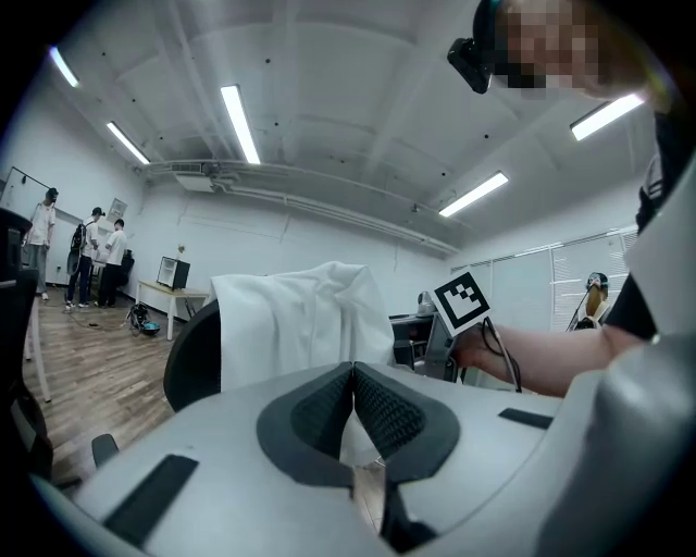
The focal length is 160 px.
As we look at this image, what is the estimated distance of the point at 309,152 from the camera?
2.682 m

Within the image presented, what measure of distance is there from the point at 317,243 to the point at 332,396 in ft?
11.226

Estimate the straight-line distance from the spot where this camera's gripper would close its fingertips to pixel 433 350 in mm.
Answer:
128

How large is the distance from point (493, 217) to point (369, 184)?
2.774m

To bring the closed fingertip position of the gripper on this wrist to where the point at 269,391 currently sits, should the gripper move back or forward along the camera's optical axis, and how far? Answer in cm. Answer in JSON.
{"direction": "back", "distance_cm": 4.2}

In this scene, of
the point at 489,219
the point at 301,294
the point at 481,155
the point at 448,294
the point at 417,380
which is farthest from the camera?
the point at 489,219

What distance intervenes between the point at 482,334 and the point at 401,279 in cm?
362.6

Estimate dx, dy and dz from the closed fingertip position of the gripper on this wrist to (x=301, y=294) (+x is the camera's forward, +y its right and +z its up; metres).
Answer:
(0.023, -0.048, 0.041)

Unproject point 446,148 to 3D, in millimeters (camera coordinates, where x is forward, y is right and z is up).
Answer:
(2036, 1584, 2159)

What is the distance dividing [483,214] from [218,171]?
565.7cm

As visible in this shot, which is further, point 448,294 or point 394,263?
point 394,263

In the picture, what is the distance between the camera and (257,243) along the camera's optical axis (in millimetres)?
3060

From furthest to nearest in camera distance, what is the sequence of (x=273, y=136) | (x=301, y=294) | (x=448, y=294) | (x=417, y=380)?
(x=273, y=136) > (x=448, y=294) > (x=301, y=294) > (x=417, y=380)

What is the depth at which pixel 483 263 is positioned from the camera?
110.34 inches

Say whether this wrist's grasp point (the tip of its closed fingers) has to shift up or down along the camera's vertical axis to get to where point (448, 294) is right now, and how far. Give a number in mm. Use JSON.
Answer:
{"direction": "up", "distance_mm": 36}

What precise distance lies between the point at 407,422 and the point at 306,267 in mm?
3318

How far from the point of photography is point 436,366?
0.182 meters

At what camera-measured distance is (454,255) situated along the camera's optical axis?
366.6 cm

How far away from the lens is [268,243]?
311.0 cm

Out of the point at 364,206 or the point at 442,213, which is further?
the point at 364,206

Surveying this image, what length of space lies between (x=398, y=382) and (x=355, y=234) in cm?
360.5

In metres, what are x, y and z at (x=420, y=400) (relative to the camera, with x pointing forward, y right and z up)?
(0.060, 0.031, -0.054)

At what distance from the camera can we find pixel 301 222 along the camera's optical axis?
330.0cm

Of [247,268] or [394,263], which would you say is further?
[394,263]

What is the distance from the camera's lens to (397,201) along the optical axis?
3423mm

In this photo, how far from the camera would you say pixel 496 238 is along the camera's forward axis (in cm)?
258.7

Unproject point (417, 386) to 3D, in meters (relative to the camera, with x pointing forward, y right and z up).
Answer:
(0.073, 0.035, -0.056)
